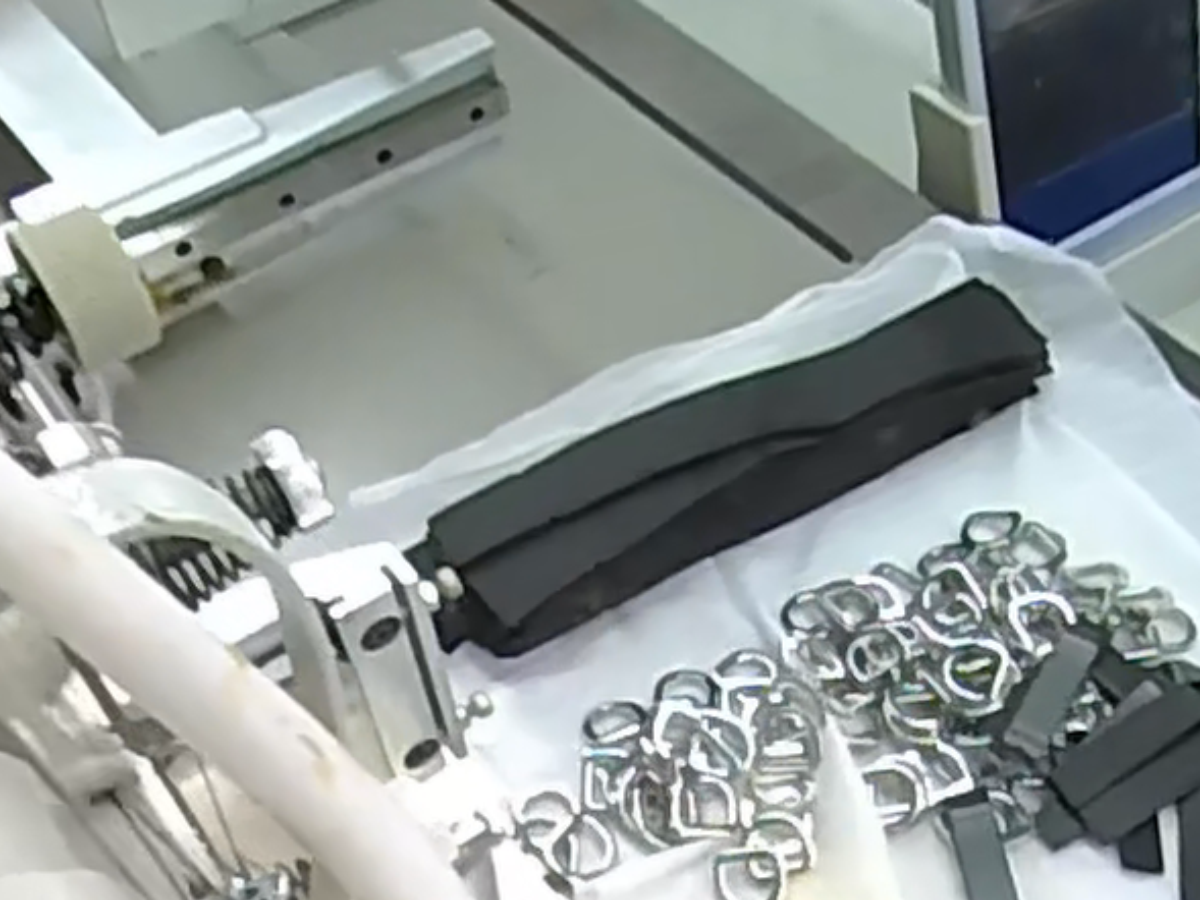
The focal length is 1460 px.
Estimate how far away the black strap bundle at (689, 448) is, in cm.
46.2
